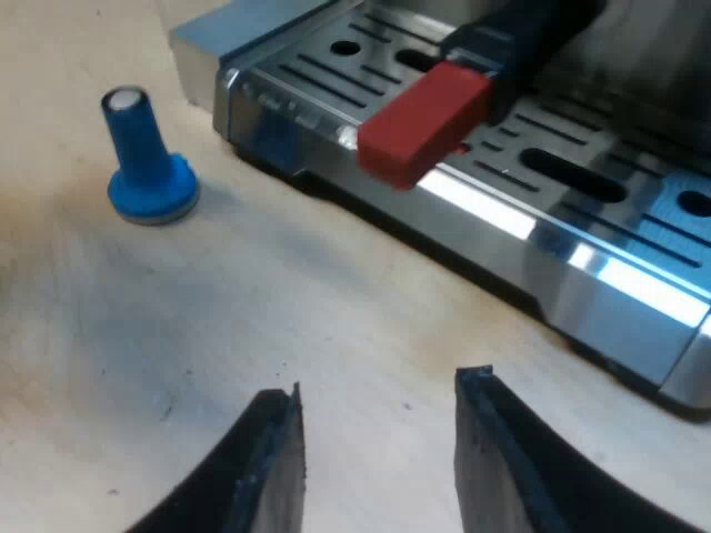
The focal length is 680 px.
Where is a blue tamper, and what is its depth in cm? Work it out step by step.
Location: (150, 167)
Endpoints: (101, 102), (172, 220)
Size in the image = √((172 - 101)² + (220 - 102)²) = 138 px
Physical size ≈ 7.4 cm
Depth = focal length × physical size / size in the image = 680 × 7.4 / 138 = 36.5 cm
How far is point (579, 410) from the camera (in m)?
0.313
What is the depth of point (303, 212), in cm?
40.4
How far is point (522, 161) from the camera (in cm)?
35.3
